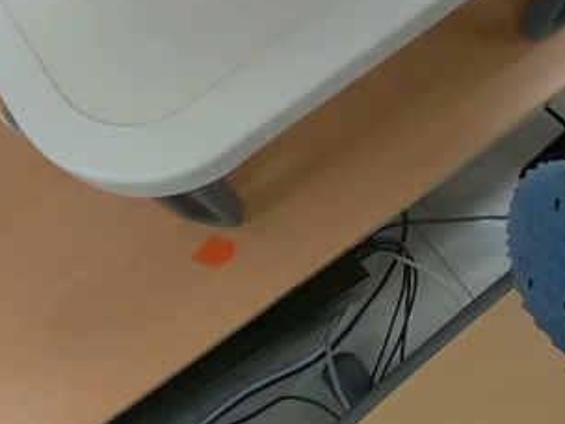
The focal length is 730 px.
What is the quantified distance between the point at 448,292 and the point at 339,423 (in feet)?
2.096

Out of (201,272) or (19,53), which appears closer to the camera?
(19,53)

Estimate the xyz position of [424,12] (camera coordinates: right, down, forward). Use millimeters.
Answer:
(52, -74, 276)

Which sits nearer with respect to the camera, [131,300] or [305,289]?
[131,300]

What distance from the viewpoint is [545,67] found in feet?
1.591

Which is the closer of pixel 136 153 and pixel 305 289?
pixel 136 153

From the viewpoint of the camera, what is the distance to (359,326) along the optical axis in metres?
1.142

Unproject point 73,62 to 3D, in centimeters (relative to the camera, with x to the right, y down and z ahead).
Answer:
(-8.0, -5.8, 27.1)

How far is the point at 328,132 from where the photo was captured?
49.4cm

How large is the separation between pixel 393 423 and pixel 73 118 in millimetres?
280

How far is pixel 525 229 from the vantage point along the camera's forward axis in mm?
114

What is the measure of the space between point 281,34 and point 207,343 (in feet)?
0.859

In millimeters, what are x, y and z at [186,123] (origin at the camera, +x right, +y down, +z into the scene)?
(-36, -33, 270)

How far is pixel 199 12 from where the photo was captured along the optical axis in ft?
0.907

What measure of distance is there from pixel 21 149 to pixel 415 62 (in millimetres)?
283

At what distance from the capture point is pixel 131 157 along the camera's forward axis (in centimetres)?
26.8

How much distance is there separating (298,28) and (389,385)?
257mm

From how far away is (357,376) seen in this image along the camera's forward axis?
1133 mm

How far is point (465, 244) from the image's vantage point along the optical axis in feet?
3.519

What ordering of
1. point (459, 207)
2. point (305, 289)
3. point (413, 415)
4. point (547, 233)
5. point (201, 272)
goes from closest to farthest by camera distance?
point (547, 233), point (413, 415), point (201, 272), point (305, 289), point (459, 207)

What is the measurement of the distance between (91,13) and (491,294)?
299 millimetres

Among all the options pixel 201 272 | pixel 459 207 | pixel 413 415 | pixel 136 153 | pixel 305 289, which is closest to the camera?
pixel 136 153

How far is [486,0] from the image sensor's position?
0.495 metres
